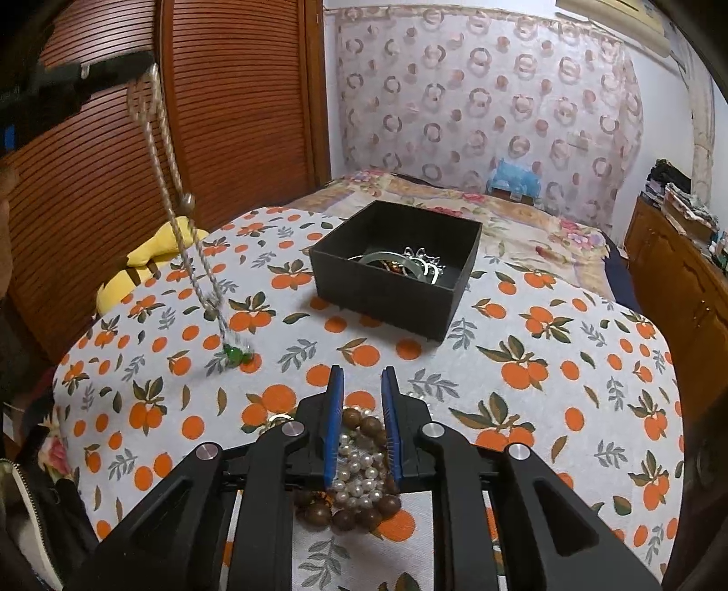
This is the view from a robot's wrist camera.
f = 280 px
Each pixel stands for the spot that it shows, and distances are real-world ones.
Operator: How far is the spot at [498, 195] away from the spot at [345, 156]?
Robot: The straight-line distance between the spot at [498, 195] and the spot at [345, 156] is 4.3ft.
Operator: distance camera the spot at [391, 178]
Robot: The spot at [391, 178] sits 4.5ft from the camera.
Operator: Is the spot at [491, 89] nearer to the camera than the spot at [523, 474], or the other way round?
Robot: Between the spot at [523, 474] and the spot at [491, 89], the lens is nearest to the spot at [523, 474].
Operator: Checking: how far is the spot at [498, 195] from my camera right now?
Robot: The depth of the spot at [498, 195] is 5.2ft.
Operator: Let me know whether the spot at [380, 517] is farther from the camera than 0.6ft.
Robot: No.
Operator: How far into the scene is the spot at [361, 319], counting from the camera?
Robot: The camera is separated from the spot at [361, 319] by 0.8ft.
Operator: Quick check: how far is the spot at [361, 319] from the spot at [380, 517]?
Robot: The distance from the spot at [361, 319] to the spot at [380, 517] is 0.5ft.
